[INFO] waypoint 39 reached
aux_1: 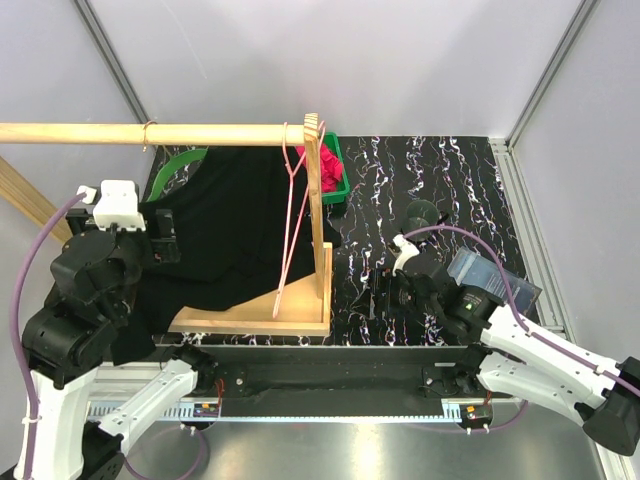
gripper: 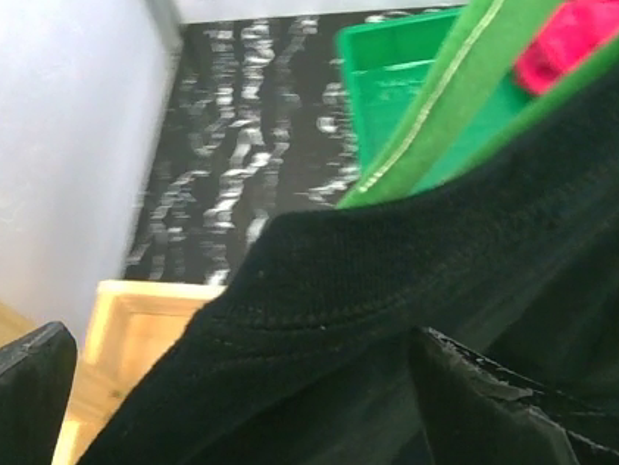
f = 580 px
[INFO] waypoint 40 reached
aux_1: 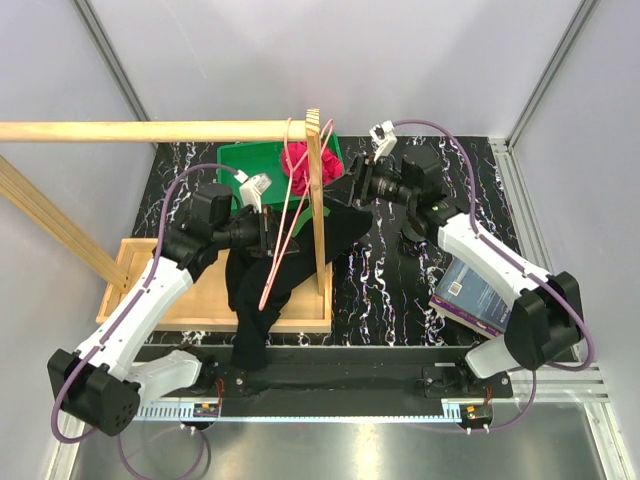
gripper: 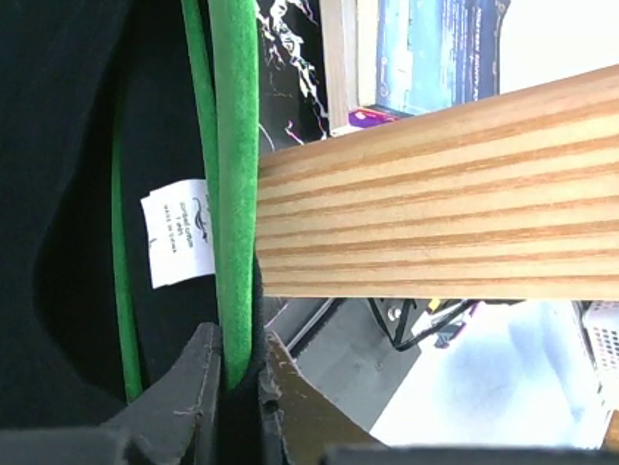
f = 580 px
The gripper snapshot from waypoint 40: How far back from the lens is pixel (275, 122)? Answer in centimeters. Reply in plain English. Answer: The depth is 48.9 centimetres.
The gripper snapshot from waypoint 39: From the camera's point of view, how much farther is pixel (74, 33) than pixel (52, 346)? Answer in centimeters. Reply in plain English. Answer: Close to 44.1 centimetres.
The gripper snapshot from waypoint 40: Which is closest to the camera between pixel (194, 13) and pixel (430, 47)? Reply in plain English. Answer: Pixel (194, 13) is the nearer one.
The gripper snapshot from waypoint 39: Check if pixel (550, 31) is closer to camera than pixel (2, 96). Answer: No
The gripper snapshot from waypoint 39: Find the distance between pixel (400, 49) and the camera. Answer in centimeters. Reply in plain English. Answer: The camera is 70.4 centimetres from pixel (400, 49).
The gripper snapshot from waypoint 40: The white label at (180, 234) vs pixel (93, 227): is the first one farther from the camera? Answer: No
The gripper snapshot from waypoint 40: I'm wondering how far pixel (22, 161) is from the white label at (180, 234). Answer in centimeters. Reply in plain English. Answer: It's about 10.8 centimetres.
